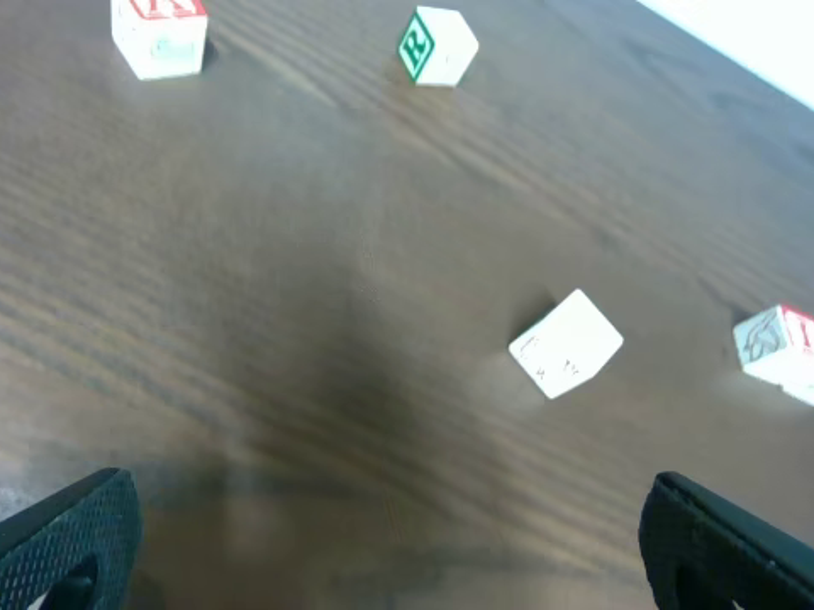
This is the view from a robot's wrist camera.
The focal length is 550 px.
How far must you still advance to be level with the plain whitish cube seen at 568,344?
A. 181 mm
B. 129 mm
B. 129 mm
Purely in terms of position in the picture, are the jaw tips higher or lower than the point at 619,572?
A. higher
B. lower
A. higher
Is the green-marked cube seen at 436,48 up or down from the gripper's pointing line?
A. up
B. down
A. up
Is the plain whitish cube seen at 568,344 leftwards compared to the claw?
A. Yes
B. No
B. No
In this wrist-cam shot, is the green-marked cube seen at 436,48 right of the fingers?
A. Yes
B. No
A. Yes
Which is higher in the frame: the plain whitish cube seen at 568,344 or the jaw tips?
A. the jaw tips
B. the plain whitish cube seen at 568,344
B. the plain whitish cube seen at 568,344
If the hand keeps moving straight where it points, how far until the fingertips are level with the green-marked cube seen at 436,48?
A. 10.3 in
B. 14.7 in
A. 10.3 in
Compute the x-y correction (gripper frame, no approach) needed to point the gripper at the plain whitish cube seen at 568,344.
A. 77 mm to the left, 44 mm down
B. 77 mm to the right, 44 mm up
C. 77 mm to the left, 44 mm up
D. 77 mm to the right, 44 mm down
D. 77 mm to the right, 44 mm down
